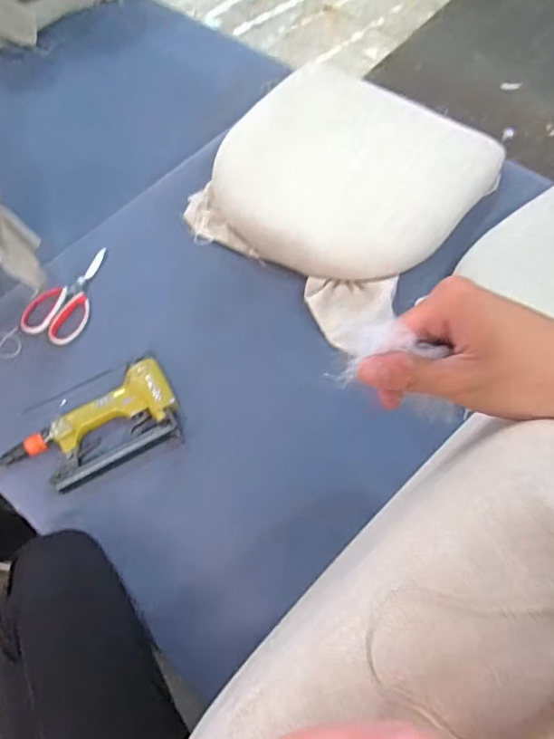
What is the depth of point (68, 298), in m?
0.865
